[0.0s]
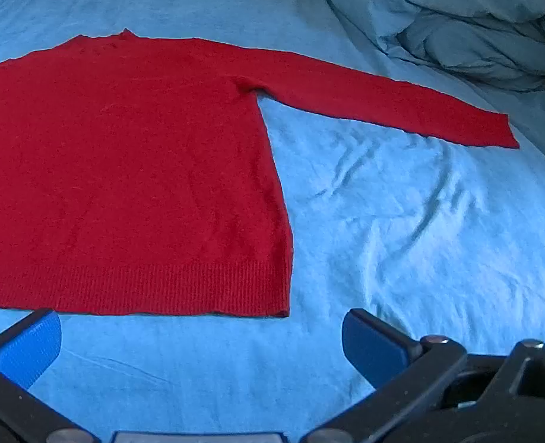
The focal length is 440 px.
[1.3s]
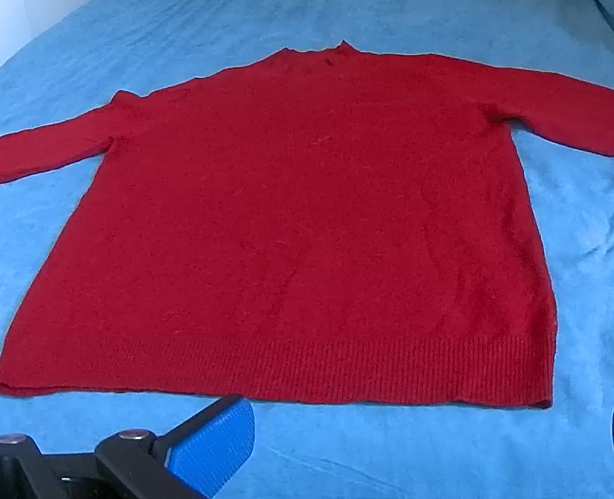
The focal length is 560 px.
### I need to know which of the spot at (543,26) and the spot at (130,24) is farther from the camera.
The spot at (130,24)

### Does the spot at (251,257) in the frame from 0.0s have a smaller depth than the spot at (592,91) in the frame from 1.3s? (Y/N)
Y

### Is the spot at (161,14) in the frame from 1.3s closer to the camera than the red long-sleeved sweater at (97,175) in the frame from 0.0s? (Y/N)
N

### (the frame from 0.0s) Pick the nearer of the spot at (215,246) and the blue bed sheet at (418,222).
The spot at (215,246)

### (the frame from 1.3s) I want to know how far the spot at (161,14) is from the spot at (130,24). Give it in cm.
7.2 centimeters

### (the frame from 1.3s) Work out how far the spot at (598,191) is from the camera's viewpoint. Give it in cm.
50.0 centimeters

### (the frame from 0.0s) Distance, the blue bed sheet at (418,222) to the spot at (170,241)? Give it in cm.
26.6 centimeters

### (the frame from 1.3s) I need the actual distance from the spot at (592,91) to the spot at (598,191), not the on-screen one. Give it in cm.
19.7 centimeters

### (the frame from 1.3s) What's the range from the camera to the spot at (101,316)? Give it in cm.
44.8 centimeters

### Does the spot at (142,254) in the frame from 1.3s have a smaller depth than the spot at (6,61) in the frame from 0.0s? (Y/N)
Y

